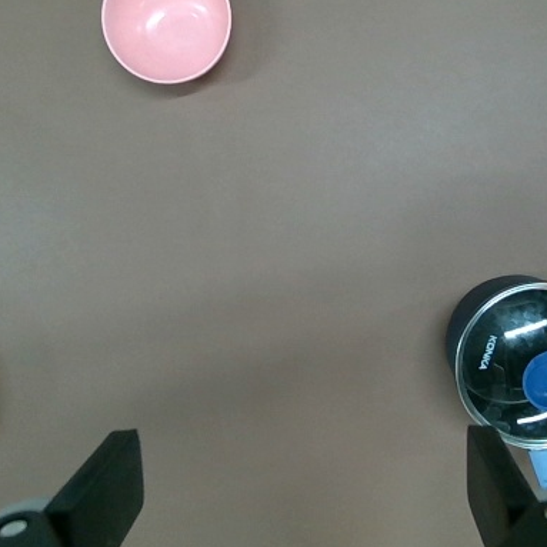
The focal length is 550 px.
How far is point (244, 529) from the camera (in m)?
0.67
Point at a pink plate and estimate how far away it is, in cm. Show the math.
Pixel: (164, 16)
Edge pixels: (102, 17), (230, 17)
Apparent span = 230 - 102 = 128 px
Actual span ~ 13.4 cm
Depth = focal length * actual span / apparent span = 550 * 13.4 / 128 = 57.6 cm
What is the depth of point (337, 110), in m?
0.63
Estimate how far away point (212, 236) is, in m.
0.64
